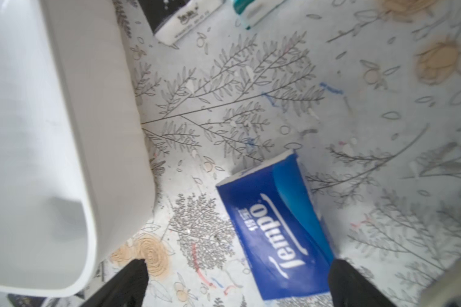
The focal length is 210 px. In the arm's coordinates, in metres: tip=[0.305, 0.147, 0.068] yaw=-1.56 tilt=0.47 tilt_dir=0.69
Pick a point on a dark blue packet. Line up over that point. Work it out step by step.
Dark blue packet: at (277, 227)
Going straight down, the gripper lands at: (252, 242)
Gap right in the image ≈ 0.015 m
Gap up in the image ≈ 0.011 m
Image right, in the arm's axes = (cos(yaw), sin(yaw)) = (cos(-1.56), sin(-1.56)) = (0.011, -1.000)
Image up, in the arm's axes = (-sin(yaw), cos(yaw)) = (1.000, 0.011)
Move = gap right × image right + gap up × image up = 0.015 × (0.011, -1.000) + 0.011 × (1.000, 0.011) = (0.011, -0.015) m
Target = tip + move = (0.305, 0.147) + (0.011, -0.015) = (0.316, 0.132) m
Length of the move = √(0.011² + (-0.015)²) = 0.019 m
Lined up already (within 0.02 m)? 0.019 < 0.02, so yes
